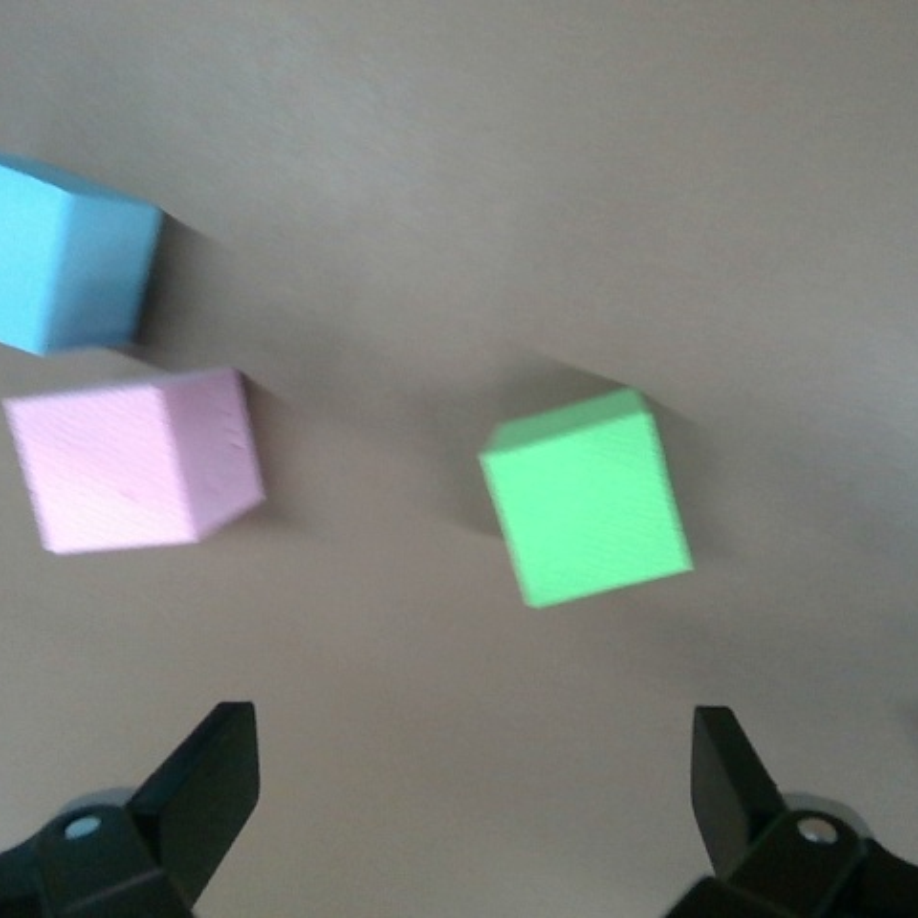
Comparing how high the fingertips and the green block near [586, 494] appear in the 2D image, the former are lower.
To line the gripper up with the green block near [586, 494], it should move 0.03 m right and 0.04 m up.
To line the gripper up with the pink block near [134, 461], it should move 0.13 m left and 0.05 m up.
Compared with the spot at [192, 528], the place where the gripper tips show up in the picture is lower.
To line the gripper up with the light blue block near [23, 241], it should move 0.16 m left and 0.13 m up.
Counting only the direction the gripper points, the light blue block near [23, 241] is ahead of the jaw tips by 0.11 m.
